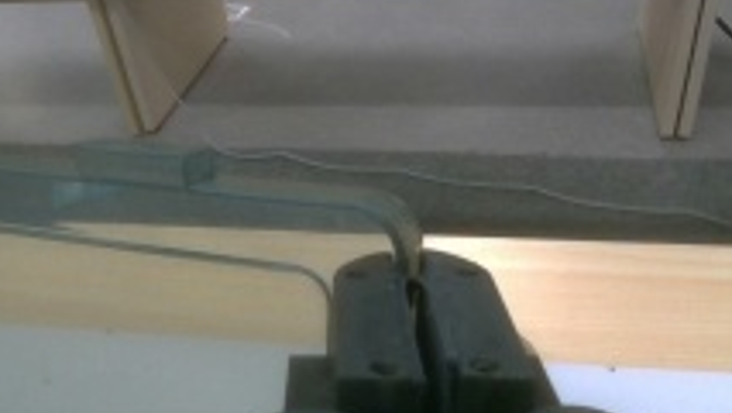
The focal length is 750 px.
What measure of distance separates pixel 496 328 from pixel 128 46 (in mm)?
1722

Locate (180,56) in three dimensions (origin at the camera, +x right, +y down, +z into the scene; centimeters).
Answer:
(-47.6, -37.9, 193.2)

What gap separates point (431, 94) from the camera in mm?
1864

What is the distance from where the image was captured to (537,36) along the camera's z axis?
2069 mm

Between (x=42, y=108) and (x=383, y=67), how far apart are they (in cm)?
90.5

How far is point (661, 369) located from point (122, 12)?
156.0 centimetres

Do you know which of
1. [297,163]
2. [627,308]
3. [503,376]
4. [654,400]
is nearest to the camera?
[503,376]

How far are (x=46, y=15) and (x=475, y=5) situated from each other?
4.609 ft

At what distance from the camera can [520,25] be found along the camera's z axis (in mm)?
2129

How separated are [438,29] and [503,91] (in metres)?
0.408

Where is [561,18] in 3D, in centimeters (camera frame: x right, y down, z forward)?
(54.2, -51.7, 214.6)

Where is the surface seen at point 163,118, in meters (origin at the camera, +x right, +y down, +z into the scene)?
(-0.501, -0.213, 1.848)

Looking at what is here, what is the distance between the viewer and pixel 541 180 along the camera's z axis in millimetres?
1537

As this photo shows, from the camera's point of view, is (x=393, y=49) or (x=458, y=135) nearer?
(x=458, y=135)

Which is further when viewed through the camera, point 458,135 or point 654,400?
point 458,135

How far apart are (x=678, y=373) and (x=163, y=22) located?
5.715ft

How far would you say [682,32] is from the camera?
4.922 feet

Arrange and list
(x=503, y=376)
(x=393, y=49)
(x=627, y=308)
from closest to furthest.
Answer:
(x=503, y=376), (x=627, y=308), (x=393, y=49)

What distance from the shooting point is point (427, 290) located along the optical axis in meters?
0.099

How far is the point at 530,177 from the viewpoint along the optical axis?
5.078 ft

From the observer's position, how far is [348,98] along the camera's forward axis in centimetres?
187.9

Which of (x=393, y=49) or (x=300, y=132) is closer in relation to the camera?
(x=300, y=132)

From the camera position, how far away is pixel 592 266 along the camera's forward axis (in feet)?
1.140
